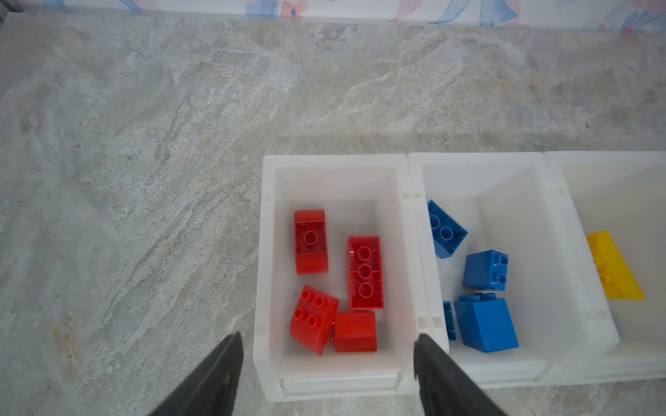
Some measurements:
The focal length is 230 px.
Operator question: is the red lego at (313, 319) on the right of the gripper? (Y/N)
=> N
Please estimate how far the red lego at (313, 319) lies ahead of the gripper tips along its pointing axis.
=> 0.086 m
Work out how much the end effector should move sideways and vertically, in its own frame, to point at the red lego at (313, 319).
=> left by 0.011 m, down by 0.086 m
